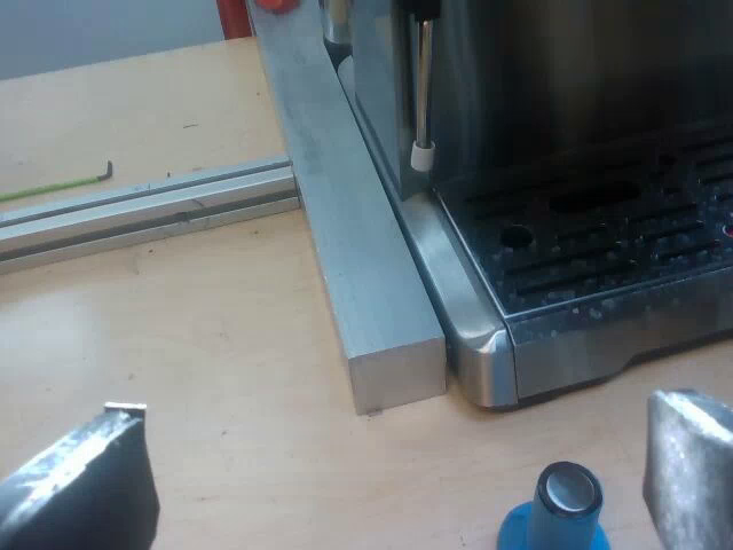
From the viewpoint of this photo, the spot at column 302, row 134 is 47.8 cm away.
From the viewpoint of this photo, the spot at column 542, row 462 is 35.4 cm away.
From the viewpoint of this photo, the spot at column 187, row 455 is 37.0 cm away.
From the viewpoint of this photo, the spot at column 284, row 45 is 56.8 cm away.
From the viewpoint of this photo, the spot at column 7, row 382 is 41.3 cm away.
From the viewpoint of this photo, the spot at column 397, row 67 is 36.3 cm away.
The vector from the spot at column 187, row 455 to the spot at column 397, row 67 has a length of 23.2 cm.
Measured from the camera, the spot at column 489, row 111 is 39.1 cm away.
